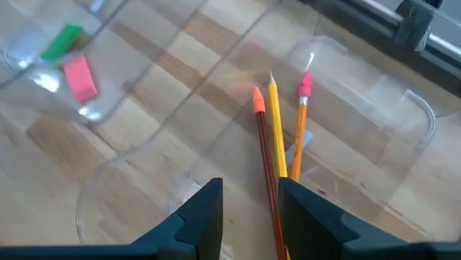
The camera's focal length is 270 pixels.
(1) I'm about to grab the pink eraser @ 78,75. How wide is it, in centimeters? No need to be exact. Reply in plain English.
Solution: Maybe 2 centimeters.
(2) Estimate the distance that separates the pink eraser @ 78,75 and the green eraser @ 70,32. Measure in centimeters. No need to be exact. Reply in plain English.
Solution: Roughly 5 centimeters in a straight line.
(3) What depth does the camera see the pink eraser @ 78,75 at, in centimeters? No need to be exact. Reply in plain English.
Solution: I'd say 27 centimeters.
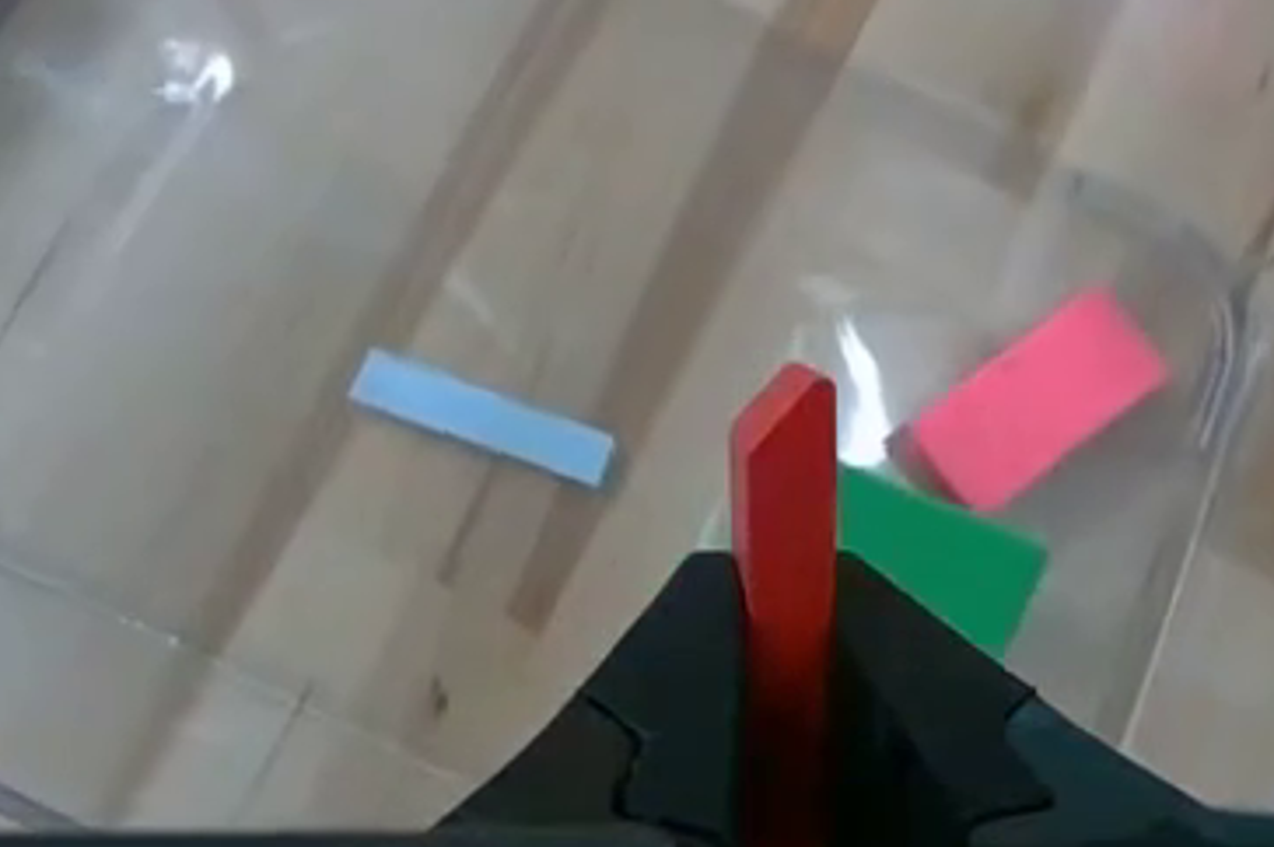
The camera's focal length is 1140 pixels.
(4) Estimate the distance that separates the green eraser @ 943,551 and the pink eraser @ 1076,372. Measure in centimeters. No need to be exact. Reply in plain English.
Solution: Roughly 4 centimeters in a straight line.
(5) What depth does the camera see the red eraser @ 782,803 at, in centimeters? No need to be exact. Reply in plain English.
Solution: I'd say 9 centimeters.
